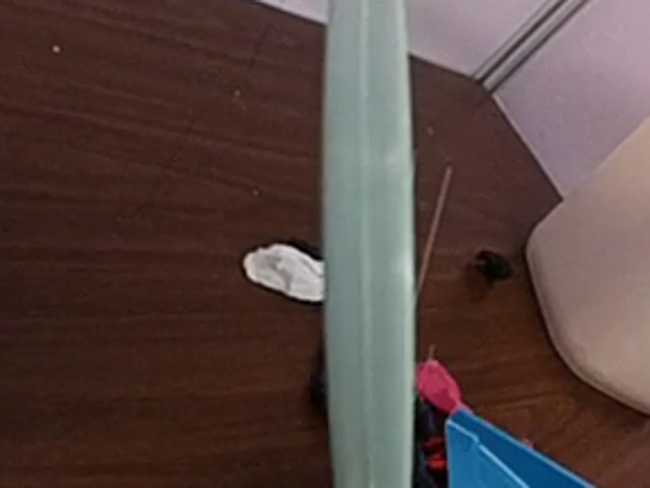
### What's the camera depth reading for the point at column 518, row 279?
About 643 mm

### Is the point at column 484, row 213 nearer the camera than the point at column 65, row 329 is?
Nope

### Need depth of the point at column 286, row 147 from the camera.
About 539 mm

